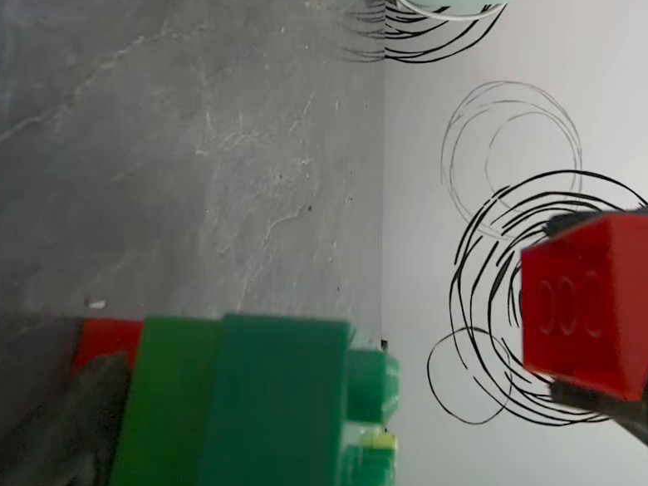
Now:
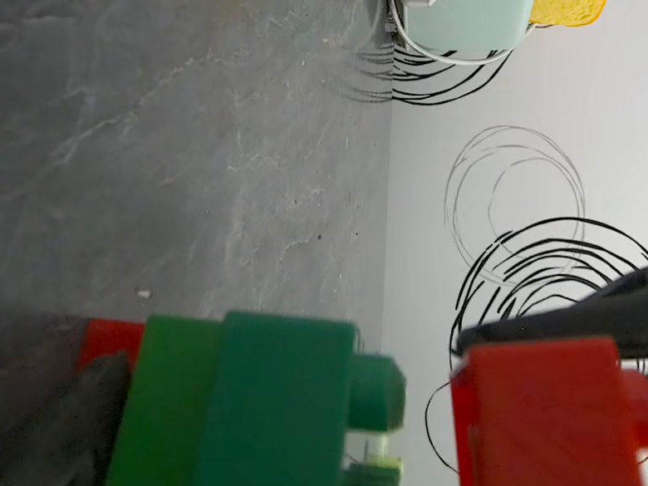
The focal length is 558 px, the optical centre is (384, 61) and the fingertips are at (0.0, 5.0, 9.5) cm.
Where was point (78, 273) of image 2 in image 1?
[5, 298]
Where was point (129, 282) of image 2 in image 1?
[75, 296]
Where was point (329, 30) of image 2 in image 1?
out of view
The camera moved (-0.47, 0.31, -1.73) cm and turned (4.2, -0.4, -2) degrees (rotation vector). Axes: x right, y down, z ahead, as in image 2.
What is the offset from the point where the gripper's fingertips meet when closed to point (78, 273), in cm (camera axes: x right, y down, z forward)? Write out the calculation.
Same point in image 1: (5, 298)
Lens distortion: small
Corrected for the turn = (5, 298) rotated by (-4.2, 0.4, 2) degrees = (-11, 333)
Parallax in x = -11 - 78 = -89 px
Pixels from centre = -11 - 384 = -395 px
Depth = (focal length * move right - pixels from centre * move ahead) / parallax = (558 * (-0.47) - (-395) * (-1.73)) / (-89) = (-262.26 - 683.35) / (-89) = -945.61 / (-89) = 10.6 cm
Right of the camera ≈ -5.8 cm
Down from the camera ≈ 3.8 cm
Offset = (right, down, depth) - fingertips = (-5.8, 3.8, 10.6) - (0.0, 5.0, 9.5) = (-5.8, -1.2, 1.1) cm
If I closed now, would that point be between the fingertips? no
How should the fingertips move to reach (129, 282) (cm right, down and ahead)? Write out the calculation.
Same point in image 1: (75, 296)
Lens distortion: small
Corrected for the turn = (75, 296) rotated by (-4.2, 0.4, 2) degrees = (61, 333)
Parallax in x = 61 - 129 = -68 px
Pixels from centre = 61 - 384 = -323 px
Depth = (focal length * move right - pixels from centre * move ahead) / parallax = (558 * (-0.47) - (-323) * (-1.73)) / (-68) = (-262.26 - 558.79) / (-68) = -821.05 / (-68) = 12.1 cm
Right of the camera ≈ -5.5 cm
Down from the camera ≈ 4.5 cm
Offset = (right, down, depth) - fingertips = (-5.5, 4.5, 12.1) - (0.0, 5.0, 9.5) = (-5.5, -0.5, 2.6) cm
If I closed now, would that point be between the fingertips? no
